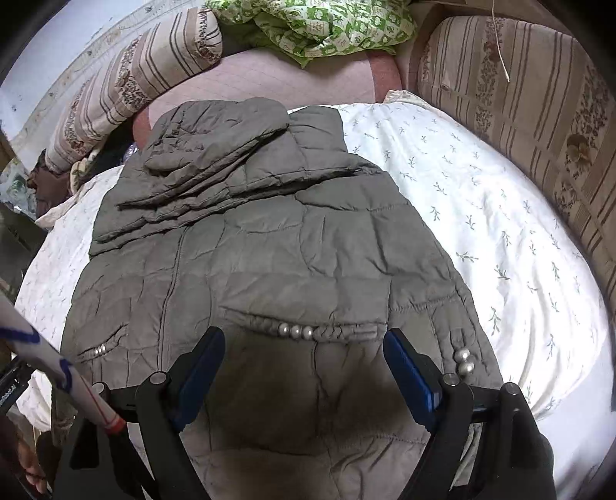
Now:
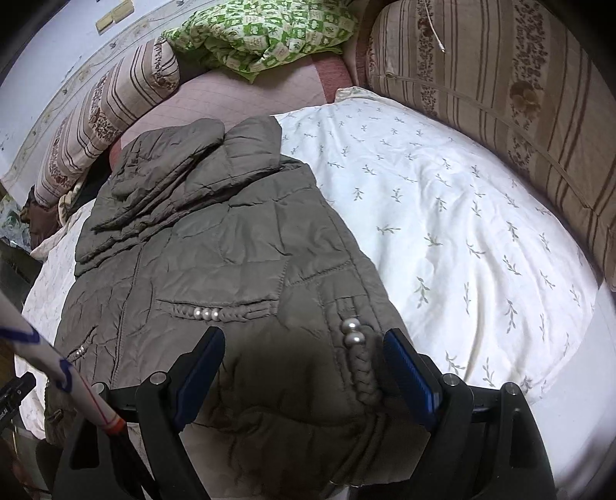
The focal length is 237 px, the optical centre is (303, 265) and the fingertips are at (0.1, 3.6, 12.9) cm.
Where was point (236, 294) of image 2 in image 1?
[333, 311]
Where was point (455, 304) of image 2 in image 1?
[519, 335]
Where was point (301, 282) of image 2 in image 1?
[411, 307]
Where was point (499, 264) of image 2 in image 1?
[546, 301]
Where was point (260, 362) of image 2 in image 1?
[370, 388]
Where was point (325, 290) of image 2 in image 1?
[438, 320]
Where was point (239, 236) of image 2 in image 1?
[329, 244]
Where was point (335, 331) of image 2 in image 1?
[448, 360]
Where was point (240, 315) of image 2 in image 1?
[341, 336]
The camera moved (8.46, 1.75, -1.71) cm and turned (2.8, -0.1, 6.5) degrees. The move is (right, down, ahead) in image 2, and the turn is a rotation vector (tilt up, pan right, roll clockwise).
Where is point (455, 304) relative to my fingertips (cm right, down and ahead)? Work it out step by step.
In image 1: (519, 335)
Lens distortion: too large to triangulate
Depth ≈ 16.1 cm
Right of the camera ≈ 12.3 cm
Down from the camera ≈ 3.2 cm
From the fingertips = (right, down, depth) - fingertips = (12.3, 3.2, 16.1) - (0.1, 3.6, 12.9) = (12.2, -0.4, 3.2) cm
Is that point where the fingertips would close? no
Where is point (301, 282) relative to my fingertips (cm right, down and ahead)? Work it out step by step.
In image 1: (411, 307)
Lens distortion: too large to triangulate
Depth ≈ 17.0 cm
Right of the camera = (x - centre x) · depth / focal length = (301 - 303) · 17.0 / 237 = -0.1 cm
Down from the camera = (y - centre y) · depth / focal length = (282 - 265) · 17.0 / 237 = 1.2 cm
From the fingertips = (right, down, depth) - fingertips = (-0.1, 1.2, 17.0) - (0.1, 3.6, 12.9) = (-0.2, -2.4, 4.1) cm
Is that point where the fingertips would close? no
